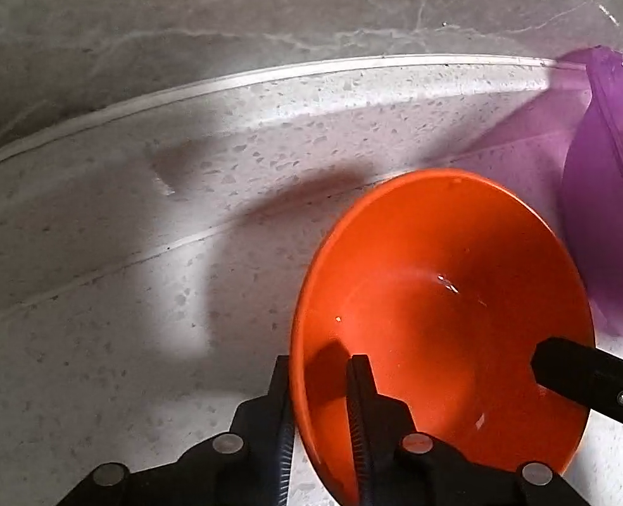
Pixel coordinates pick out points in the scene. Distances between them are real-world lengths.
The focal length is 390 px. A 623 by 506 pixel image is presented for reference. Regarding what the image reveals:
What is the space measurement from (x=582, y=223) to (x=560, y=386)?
0.10 metres

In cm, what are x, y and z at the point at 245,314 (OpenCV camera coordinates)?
(-2.4, 2.2, 13.9)

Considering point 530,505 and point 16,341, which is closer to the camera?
point 530,505

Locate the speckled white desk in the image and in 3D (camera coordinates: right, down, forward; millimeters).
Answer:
(16, 345), at (-110, 33, 112)

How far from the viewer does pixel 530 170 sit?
206mm

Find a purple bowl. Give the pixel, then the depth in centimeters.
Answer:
[618, 244], 13.7 centimeters

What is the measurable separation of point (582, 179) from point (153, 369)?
0.21 m

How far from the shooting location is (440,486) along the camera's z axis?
0.06 metres

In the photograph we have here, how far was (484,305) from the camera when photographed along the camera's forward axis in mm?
150

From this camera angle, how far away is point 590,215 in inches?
6.24

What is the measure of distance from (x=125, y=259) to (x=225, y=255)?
0.04 meters

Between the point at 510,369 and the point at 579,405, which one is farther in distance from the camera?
the point at 510,369

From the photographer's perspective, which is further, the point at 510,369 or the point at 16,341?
the point at 510,369

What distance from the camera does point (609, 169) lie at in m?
0.14

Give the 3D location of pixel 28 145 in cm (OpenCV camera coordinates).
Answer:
(-7.3, -2.8, 7.8)

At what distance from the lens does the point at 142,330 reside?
5.03 inches

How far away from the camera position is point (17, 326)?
0.374 feet

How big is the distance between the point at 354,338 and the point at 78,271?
10.3 cm

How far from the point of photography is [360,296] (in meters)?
0.14

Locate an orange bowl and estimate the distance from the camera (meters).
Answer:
(435, 307), 0.148 meters
